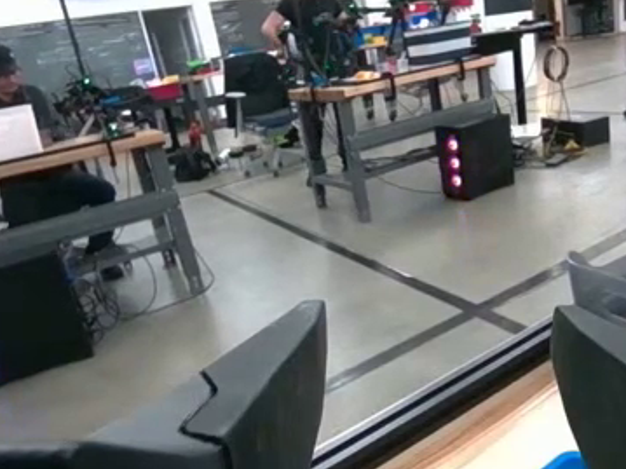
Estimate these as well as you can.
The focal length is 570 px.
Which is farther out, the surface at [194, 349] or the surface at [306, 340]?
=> The surface at [194, 349].
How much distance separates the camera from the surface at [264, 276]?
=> 2.97 m.
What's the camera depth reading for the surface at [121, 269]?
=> 3.49 m.
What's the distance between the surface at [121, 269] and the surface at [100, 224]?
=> 1.00 m.
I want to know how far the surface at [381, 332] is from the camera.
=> 2.18 m.
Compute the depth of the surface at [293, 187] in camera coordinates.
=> 4.44 m.
